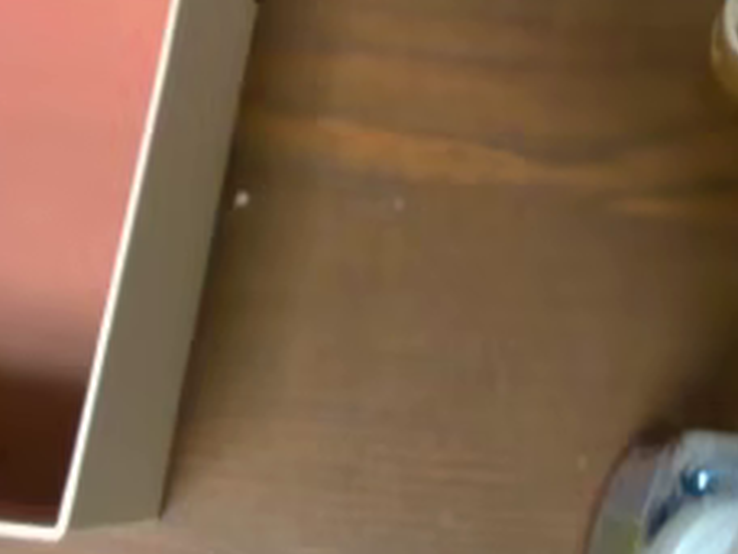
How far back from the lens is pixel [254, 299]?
375 mm

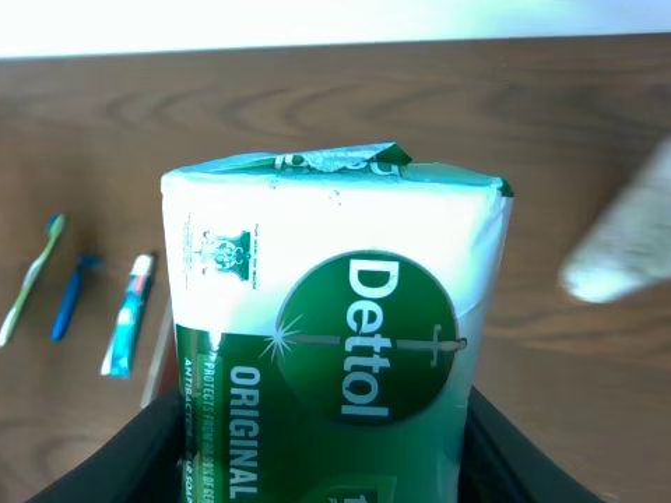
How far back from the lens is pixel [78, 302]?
578 mm

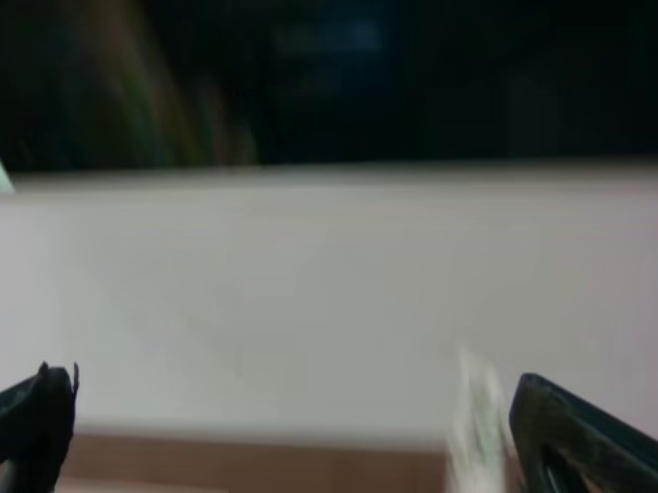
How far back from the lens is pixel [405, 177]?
613 mm

